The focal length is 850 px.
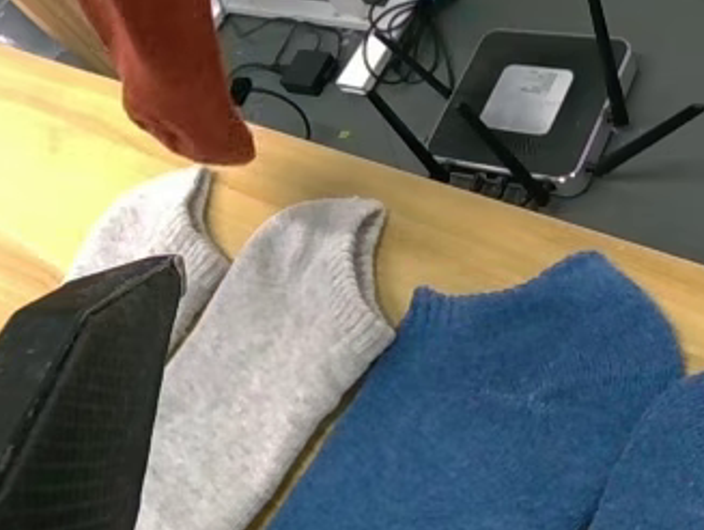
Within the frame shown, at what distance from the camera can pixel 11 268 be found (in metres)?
0.449

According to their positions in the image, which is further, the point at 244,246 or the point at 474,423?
the point at 244,246

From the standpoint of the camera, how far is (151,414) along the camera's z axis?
9.7cm

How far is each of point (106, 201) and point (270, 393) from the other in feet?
0.557

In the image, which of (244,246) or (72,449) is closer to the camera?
(72,449)

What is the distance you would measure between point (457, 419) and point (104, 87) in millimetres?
318

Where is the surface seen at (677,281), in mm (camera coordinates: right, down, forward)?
(106, 5, 269)

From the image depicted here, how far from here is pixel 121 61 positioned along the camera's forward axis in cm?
30.2

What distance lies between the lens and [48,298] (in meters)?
0.088

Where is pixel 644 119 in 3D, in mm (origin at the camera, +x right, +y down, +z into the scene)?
(383, -189, 1066)

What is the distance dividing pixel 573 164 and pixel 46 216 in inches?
28.50

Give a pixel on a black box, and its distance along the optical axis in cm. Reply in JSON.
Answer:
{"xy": [530, 102], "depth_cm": 109.5}

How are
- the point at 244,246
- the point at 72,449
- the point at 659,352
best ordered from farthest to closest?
the point at 244,246
the point at 659,352
the point at 72,449

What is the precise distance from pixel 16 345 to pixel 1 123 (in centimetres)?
49.7

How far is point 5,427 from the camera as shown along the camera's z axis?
0.223ft

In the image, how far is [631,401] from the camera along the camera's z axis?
0.260 m

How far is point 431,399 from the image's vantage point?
29.5 cm

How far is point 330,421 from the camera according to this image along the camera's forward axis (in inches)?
12.57
